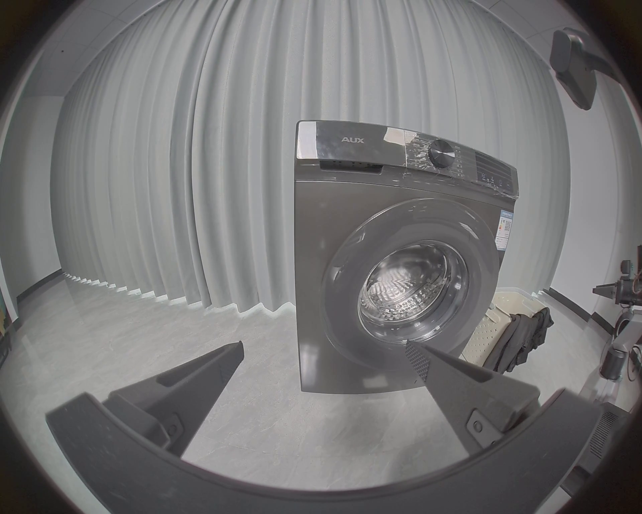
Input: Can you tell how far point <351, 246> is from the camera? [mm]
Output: 328 millimetres
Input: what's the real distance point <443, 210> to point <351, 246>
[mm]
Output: 201 millimetres
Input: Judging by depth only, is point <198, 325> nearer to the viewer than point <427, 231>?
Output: nope
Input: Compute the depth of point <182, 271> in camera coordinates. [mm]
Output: 915 millimetres
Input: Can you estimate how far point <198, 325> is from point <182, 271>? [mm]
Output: 355 millimetres
